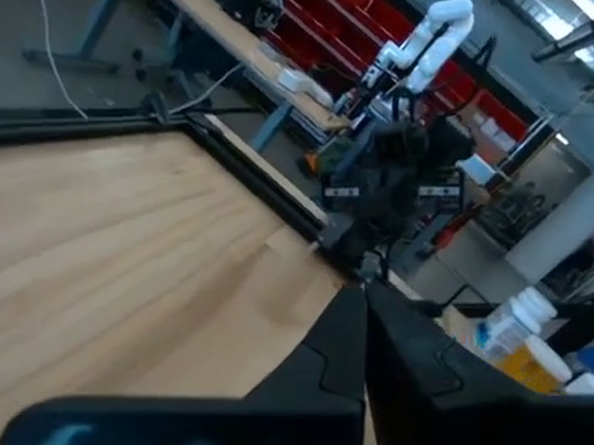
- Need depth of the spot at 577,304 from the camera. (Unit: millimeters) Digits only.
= 727
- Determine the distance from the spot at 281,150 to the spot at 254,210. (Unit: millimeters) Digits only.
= 3411
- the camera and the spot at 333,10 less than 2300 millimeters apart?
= No.
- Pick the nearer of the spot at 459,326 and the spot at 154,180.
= spot at 459,326
